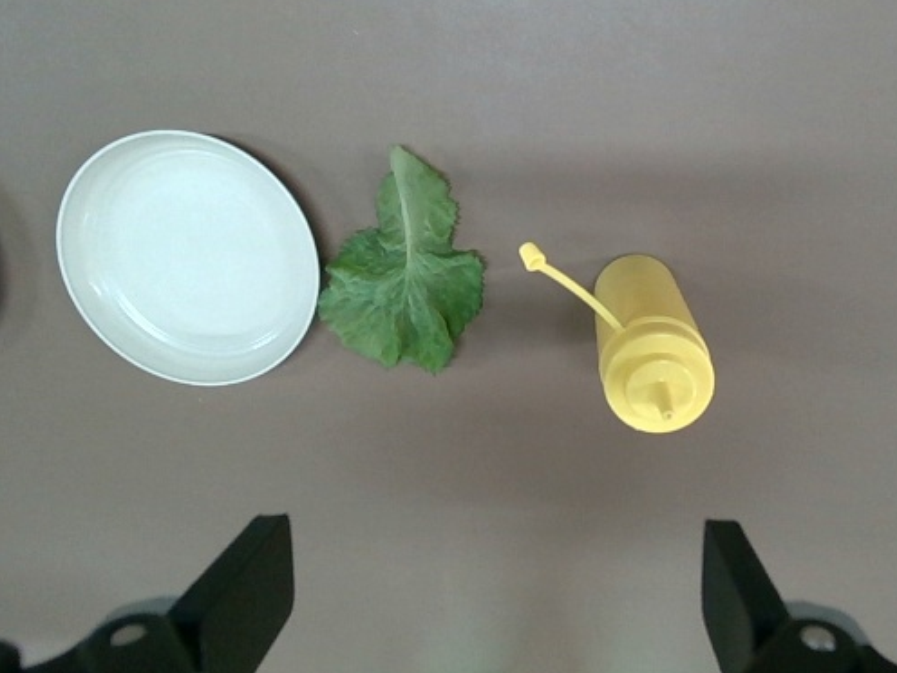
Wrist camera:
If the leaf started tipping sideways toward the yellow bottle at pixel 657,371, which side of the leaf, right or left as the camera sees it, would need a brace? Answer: right
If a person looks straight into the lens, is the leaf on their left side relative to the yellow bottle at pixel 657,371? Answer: no
